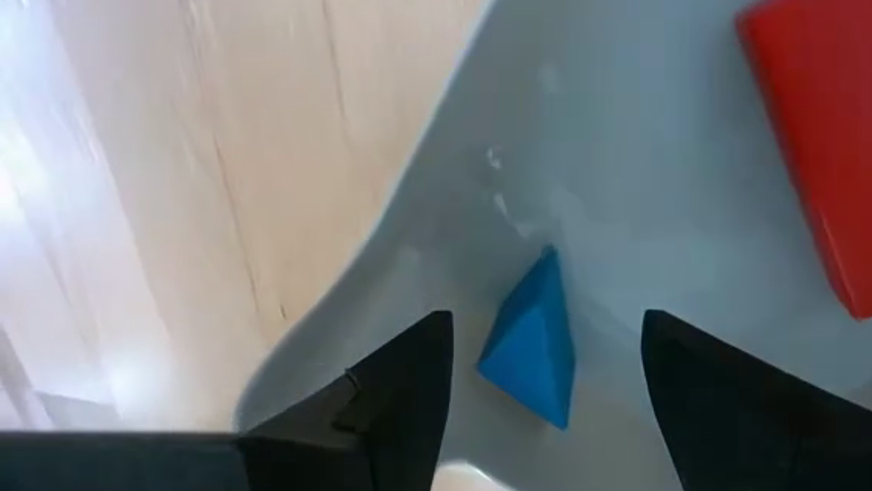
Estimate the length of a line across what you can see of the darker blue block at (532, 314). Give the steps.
Actual span ≈ 4.5 cm
Edge pixels: (522, 403), (540, 255)
Apparent span = sqrt((540 - 522)^2 + (403 - 255)^2) = 149 px
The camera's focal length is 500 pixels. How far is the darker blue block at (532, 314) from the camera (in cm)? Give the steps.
Depth = focal length * actual span / apparent span = 500 * 4.5 / 149 = 15.1 cm
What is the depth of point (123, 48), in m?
0.16
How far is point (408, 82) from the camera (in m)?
0.15
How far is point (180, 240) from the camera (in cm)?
18.4
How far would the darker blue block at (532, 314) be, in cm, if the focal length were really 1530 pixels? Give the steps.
Depth = focal length * actual span / apparent span = 1530 * 4.5 / 149 = 46.2 cm
